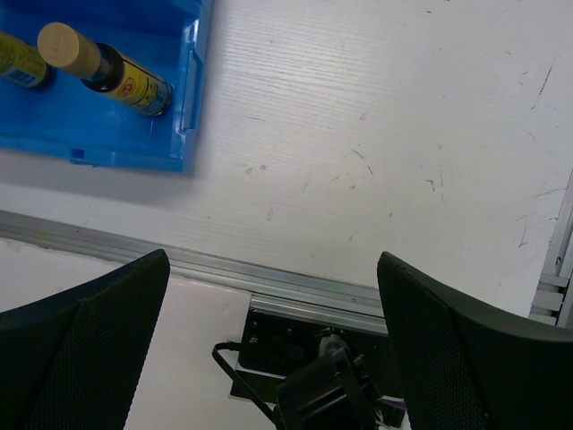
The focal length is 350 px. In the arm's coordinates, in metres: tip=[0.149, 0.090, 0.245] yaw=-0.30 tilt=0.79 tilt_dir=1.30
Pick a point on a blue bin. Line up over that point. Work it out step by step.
Blue bin: at (68, 121)
Going straight down, the gripper lands at: (288, 213)
Gap right in the picture ≈ -0.239 m
Gap up in the picture ≈ 0.098 m
Picture right, in the arm's axes = (cos(yaw), sin(yaw)) = (cos(-0.30), sin(-0.30)) = (0.955, -0.296)
Picture up, in the arm's axes = (-sin(yaw), cos(yaw)) = (0.296, 0.955)
Move = gap right * picture right + gap up * picture up = -0.239 * (0.955, -0.296) + 0.098 * (0.296, 0.955) = (-0.199, 0.164) m
Goal = tip + move = (0.149, 0.090) + (-0.199, 0.164) = (-0.050, 0.254) m
Distance to move = sqrt((-0.199)^2 + 0.164^2) = 0.258 m
Lined up to begin with (within 0.02 m)? 0.258 >= 0.02, so no
